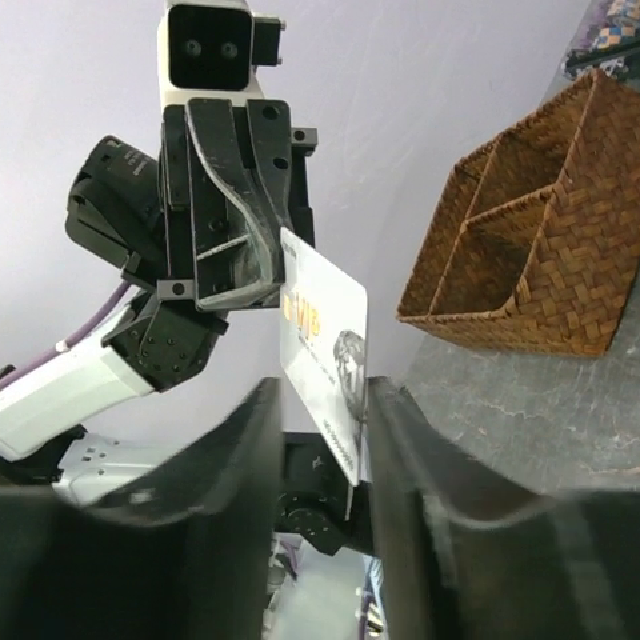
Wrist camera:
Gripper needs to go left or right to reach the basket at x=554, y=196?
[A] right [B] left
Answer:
A
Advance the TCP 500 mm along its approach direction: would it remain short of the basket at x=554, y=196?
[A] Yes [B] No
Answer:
B
